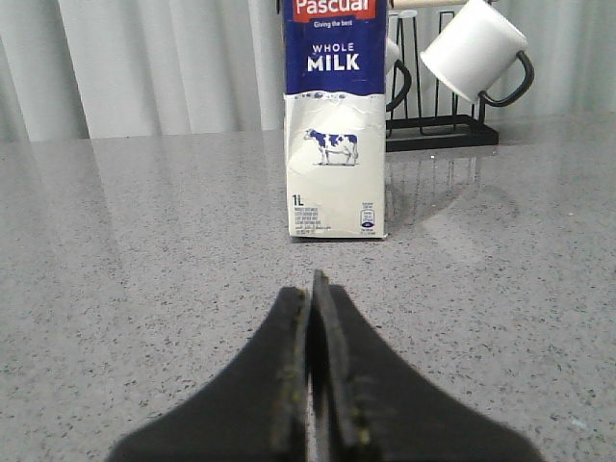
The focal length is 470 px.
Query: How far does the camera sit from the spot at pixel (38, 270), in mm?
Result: The camera is 362 mm from the spot at pixel (38, 270).
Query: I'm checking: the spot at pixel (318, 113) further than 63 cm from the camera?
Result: Nope
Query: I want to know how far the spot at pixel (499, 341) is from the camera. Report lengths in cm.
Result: I'd estimate 24.7 cm.
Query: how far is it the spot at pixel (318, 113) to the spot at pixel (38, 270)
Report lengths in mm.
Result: The distance is about 243 mm.
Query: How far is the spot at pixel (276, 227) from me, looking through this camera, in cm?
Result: Approximately 40.6 cm.
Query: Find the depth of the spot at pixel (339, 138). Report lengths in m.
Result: Estimated at 0.336 m.
